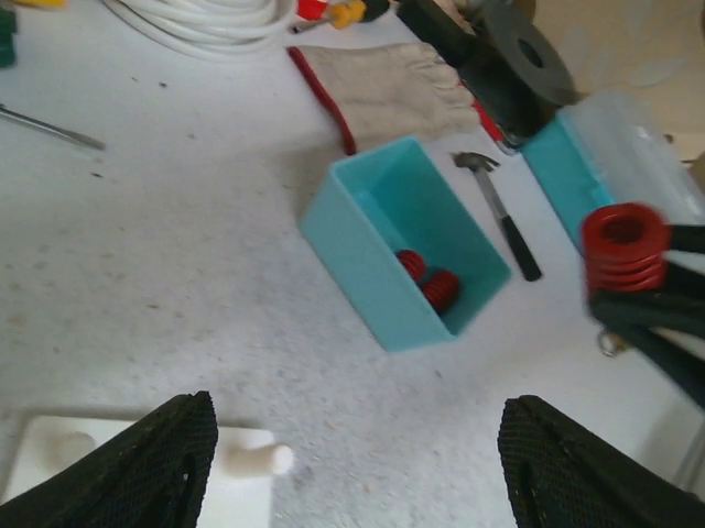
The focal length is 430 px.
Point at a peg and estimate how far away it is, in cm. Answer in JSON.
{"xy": [259, 457], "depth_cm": 19.9}
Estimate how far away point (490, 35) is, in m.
0.569
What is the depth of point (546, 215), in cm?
58.4
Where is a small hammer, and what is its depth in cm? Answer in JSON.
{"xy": [501, 215], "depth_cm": 50.9}
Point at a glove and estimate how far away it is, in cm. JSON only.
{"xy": [386, 83], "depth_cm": 46.9}
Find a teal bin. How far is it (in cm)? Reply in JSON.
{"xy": [364, 237], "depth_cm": 29.3}
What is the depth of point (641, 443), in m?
0.484
